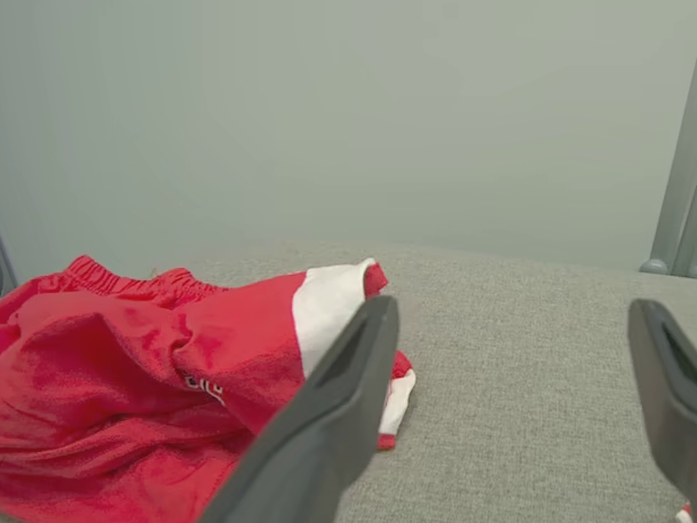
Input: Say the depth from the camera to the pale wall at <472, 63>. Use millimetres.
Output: 656 mm
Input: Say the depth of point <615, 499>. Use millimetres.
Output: 215 mm
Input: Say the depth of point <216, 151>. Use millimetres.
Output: 809 mm
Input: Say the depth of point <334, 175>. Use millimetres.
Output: 772 mm
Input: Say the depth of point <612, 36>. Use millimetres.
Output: 592 mm
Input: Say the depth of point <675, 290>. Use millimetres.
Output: 374 mm
